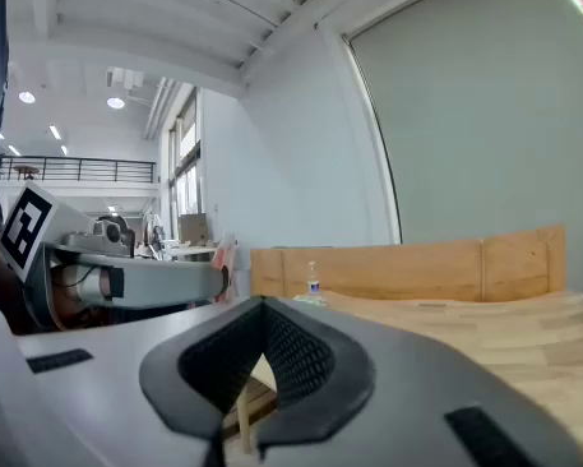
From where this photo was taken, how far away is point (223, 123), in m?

About 2.16 m

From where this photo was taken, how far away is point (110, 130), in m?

About 4.19 m

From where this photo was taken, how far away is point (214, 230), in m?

About 2.44 m

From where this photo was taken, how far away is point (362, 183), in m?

About 1.10 m

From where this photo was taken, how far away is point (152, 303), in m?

About 0.11 m

